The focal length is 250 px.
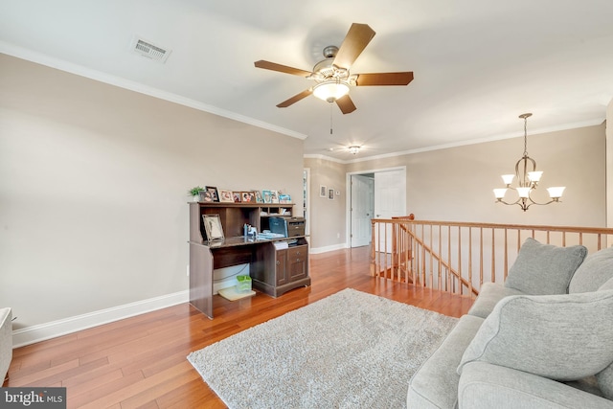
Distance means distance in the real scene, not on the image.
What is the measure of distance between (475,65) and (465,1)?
2.98 feet

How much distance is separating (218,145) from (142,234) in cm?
143

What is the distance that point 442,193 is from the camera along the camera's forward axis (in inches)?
205

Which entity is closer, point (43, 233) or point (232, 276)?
point (43, 233)

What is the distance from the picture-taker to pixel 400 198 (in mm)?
5914

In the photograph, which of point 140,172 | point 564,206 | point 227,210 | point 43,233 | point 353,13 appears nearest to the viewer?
point 353,13

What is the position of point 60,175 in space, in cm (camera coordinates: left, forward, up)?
(227, 227, 27)

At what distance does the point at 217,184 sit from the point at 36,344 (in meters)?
2.20

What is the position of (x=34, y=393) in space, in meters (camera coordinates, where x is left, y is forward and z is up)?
(1.69, 1.53, -1.17)

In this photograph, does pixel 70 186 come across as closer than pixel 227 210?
Yes

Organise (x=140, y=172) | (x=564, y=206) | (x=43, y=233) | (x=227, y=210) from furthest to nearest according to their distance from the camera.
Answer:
(x=564, y=206), (x=227, y=210), (x=140, y=172), (x=43, y=233)

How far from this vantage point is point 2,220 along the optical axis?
6.66 feet

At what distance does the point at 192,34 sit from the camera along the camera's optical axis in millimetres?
1909

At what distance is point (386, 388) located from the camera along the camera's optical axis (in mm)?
1531

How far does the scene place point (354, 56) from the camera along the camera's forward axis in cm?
176

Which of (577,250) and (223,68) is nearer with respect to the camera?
(577,250)

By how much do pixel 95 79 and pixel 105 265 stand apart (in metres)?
1.85

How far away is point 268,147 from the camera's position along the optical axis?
394 cm

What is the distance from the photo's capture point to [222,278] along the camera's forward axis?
11.0 ft

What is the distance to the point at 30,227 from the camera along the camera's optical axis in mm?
2137

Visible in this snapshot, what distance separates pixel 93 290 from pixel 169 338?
0.96m

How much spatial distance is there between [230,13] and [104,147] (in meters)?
1.85

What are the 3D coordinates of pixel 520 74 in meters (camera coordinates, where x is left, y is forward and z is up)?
(-2.14, 2.45, 1.30)
